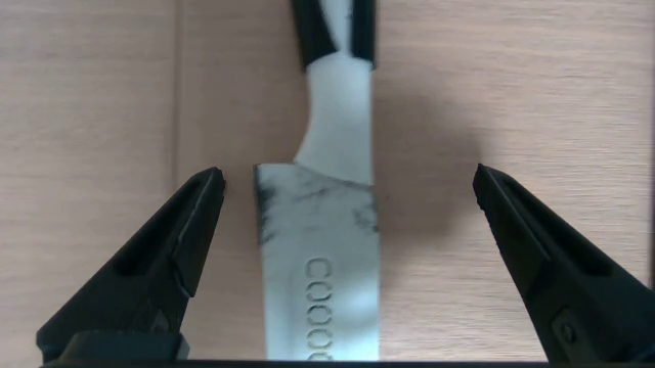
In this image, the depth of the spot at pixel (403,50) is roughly 13.6 centimeters.
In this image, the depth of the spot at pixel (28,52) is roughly 13.0 centimeters.
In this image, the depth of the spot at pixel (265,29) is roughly 13.3 centimeters.
